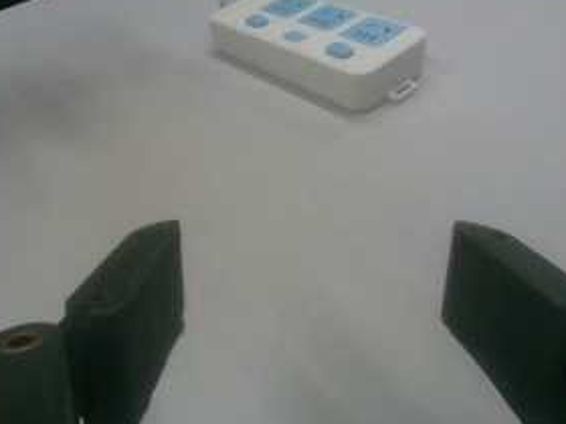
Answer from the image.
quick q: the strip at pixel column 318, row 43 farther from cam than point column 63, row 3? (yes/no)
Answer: No.
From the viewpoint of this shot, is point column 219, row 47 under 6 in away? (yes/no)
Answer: No.
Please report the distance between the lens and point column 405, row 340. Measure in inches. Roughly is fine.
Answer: 7 in, roughly.
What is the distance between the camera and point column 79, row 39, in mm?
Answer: I'd say 404 mm.
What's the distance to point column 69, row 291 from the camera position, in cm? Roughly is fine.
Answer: 21 cm.
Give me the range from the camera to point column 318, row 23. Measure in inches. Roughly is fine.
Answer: I'd estimate 12 in.
